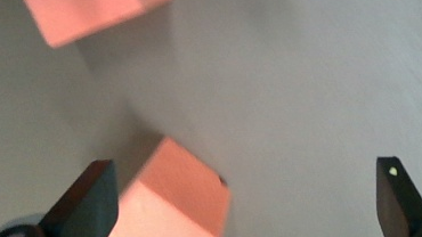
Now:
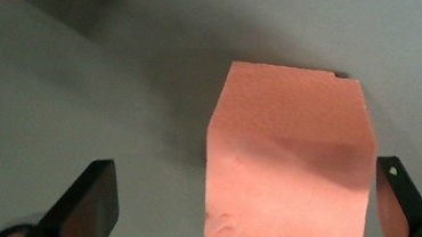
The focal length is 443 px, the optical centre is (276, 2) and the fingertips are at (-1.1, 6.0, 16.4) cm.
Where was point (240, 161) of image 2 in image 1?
[144, 210]
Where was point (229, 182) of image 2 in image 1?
[131, 218]
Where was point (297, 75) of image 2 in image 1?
[198, 169]
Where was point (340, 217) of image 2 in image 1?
out of view
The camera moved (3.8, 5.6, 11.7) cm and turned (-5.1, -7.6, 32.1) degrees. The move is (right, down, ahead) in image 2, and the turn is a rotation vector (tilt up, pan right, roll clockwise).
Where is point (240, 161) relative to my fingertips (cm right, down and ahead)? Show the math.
Match in image 1: (144, 210)
Lens distortion: small
With the camera's turn undone = (144, 210) rotated by (5.1, 7.6, -32.1) degrees = (319, 183)
Parallax in x = 319 - 240 = 79 px
Pixels from centre = 319 - 276 = 43 px
Depth = (focal length * move right - pixels from centre * move ahead) / parallax = (443 * 3.8 - 43 * 11.7) / 79 = (1683.4 - 503.1) / 79 = 1180.3 / 79 = 14.9 cm
Right of the camera = (x - centre x) * depth / focal length = (240 - 276) * 14.9 / 443 = -1.2 cm
Down from the camera = (y - centre y) * depth / focal length = (161 - 2) * 14.9 / 443 = 5.3 cm
From the fingertips = (right, down, depth) - fingertips = (-1.2, 5.3, 14.9) - (-1.1, 6.0, 16.4) = (-0.1, -0.7, -1.5) cm
Would closing now pinch that exact spot? yes
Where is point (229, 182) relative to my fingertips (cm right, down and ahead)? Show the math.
Match in image 1: (131, 218)
Lens distortion: small
With the camera's turn undone = (131, 218) rotated by (5.1, 7.6, -32.1) degrees = (312, 195)
Parallax in x = 312 - 229 = 83 px
Pixels from centre = 312 - 276 = 36 px
Depth = (focal length * move right - pixels from centre * move ahead) / parallax = (443 * 3.8 - 36 * 11.7) / 83 = (1683.4 - 421.2) / 83 = 1262.2 / 83 = 15.2 cm
Right of the camera = (x - centre x) * depth / focal length = (229 - 276) * 15.2 / 443 = -1.6 cm
Down from the camera = (y - centre y) * depth / focal length = (182 - 2) * 15.2 / 443 = 6.2 cm
From the fingertips = (right, down, depth) - fingertips = (-1.6, 6.2, 15.2) - (-1.1, 6.0, 16.4) = (-0.5, 0.2, -1.2) cm
Would closing now pinch that exact spot? yes
